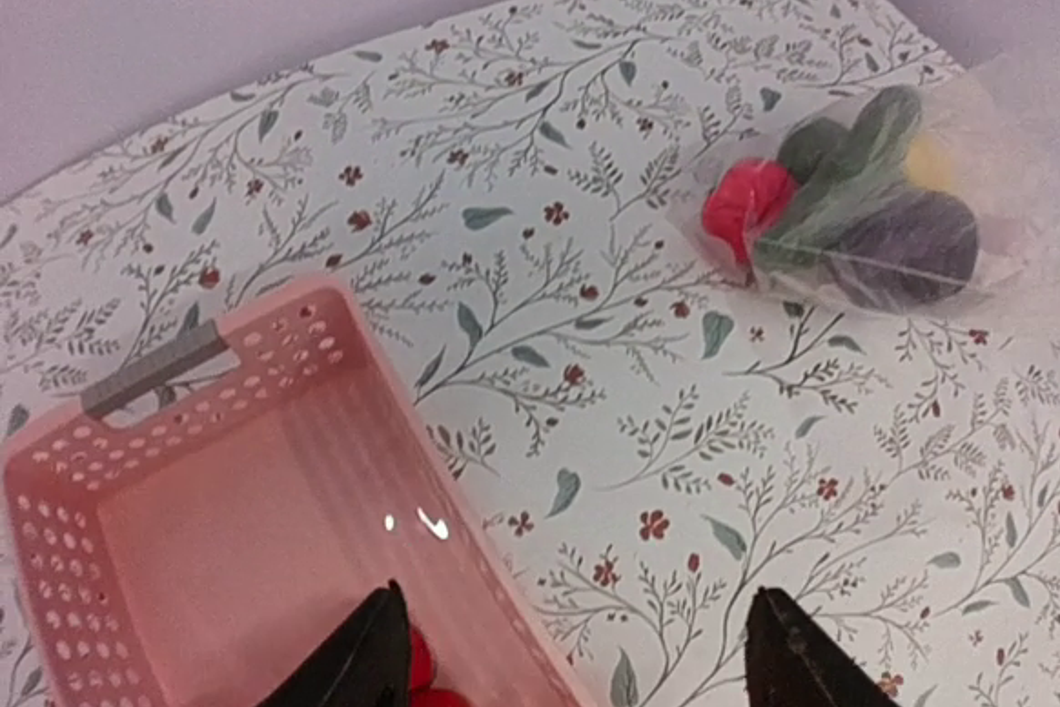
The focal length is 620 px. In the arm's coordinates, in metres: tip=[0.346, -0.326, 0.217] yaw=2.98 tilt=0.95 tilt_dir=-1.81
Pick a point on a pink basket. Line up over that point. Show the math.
Pink basket: pixel (195, 542)
Where the gripper would land: (539, 617)
Error right in the image ≈ -0.181 m
Error up in the image ≈ 0.019 m
Image right, in the arm's axes = (cos(yaw), sin(yaw)) = (cos(2.98), sin(2.98)) = (-0.987, 0.161)
Image up, in the arm's axes = (-sin(yaw), cos(yaw)) = (-0.161, -0.987)
Move = error right · image right + error up · image up = -0.181 · (-0.987, 0.161) + 0.019 · (-0.161, -0.987) = (0.176, -0.048) m
Goal = tip + move = (0.346, -0.326) + (0.176, -0.048) = (0.522, -0.374) m
Length of the move = √(0.176² + (-0.048)²) = 0.182 m
Already lined up (within 0.02 m)? 0.182 ≥ 0.02, so no
